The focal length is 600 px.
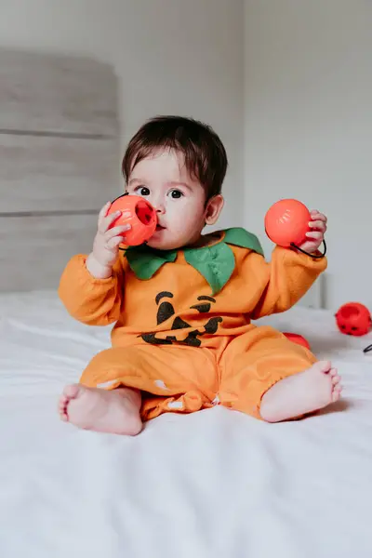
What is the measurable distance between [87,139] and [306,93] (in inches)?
34.7

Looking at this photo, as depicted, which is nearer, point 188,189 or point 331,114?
point 188,189

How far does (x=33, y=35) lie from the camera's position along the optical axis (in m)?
2.24

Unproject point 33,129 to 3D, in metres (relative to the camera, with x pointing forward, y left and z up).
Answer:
(2.24, 0.57, 0.56)

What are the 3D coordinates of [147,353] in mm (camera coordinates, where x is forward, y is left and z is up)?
(1024, 66, -127)

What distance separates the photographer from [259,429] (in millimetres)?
887

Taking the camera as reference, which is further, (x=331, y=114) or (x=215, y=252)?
(x=331, y=114)

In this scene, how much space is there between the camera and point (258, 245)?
118cm

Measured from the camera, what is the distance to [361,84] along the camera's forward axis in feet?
6.96

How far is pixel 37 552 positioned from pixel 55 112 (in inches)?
76.8

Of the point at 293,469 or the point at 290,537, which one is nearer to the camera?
the point at 290,537

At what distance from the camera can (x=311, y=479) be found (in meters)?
0.73

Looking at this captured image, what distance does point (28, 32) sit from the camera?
2229mm

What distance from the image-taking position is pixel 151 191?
3.52ft

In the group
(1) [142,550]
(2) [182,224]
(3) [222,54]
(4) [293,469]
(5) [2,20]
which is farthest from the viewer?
(3) [222,54]

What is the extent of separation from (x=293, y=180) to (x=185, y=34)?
0.80 meters

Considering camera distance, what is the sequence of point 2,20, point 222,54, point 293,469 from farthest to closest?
point 222,54 > point 2,20 > point 293,469

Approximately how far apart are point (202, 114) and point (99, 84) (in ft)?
1.76

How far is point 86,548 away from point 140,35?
2.30 m

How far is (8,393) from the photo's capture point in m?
1.06

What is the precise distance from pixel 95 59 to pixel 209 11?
2.05 feet

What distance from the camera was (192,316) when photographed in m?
1.08

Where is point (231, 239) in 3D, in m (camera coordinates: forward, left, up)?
(1.15, -0.09, 0.08)
